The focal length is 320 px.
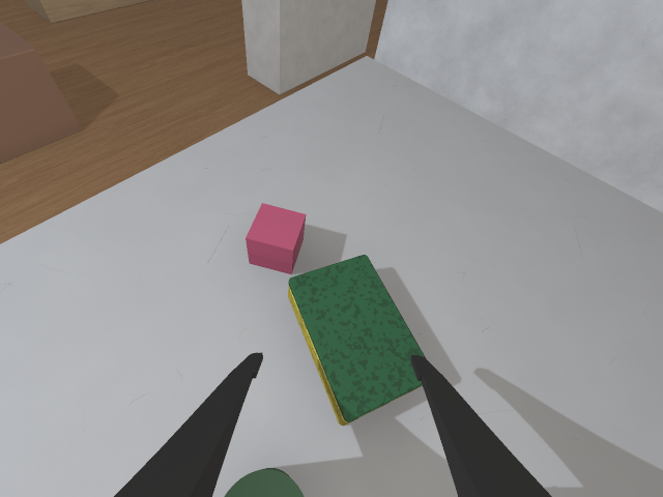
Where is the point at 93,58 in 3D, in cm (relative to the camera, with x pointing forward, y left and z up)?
(146.4, 108.2, 86.5)

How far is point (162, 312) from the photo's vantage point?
0.747ft

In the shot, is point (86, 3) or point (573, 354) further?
point (86, 3)

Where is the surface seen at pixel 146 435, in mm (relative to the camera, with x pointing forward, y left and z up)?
(187, 107, -109)

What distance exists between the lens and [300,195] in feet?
1.007

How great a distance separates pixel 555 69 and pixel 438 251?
294 mm

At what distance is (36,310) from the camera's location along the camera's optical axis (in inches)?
8.54

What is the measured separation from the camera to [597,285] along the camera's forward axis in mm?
295

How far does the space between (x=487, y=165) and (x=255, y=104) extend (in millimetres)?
1308

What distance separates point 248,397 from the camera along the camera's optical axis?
0.205 meters

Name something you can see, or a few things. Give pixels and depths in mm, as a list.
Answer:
- cube (276, 238): 233 mm
- sponge (354, 337): 208 mm

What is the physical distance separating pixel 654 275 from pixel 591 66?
0.241m

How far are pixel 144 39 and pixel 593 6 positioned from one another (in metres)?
1.923

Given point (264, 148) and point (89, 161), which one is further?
point (89, 161)

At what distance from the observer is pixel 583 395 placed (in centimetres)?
23.6

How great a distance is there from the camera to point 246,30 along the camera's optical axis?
138.7cm

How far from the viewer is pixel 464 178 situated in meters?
0.353

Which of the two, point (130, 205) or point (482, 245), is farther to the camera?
point (482, 245)
